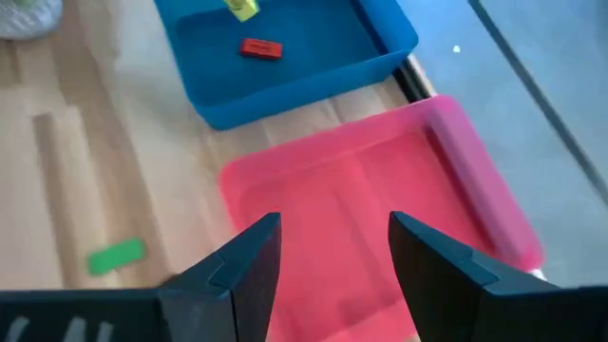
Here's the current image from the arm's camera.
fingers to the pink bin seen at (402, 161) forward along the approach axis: 0.253 m
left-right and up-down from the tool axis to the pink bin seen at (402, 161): 0.098 m right; 0.061 m down
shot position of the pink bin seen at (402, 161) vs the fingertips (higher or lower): higher
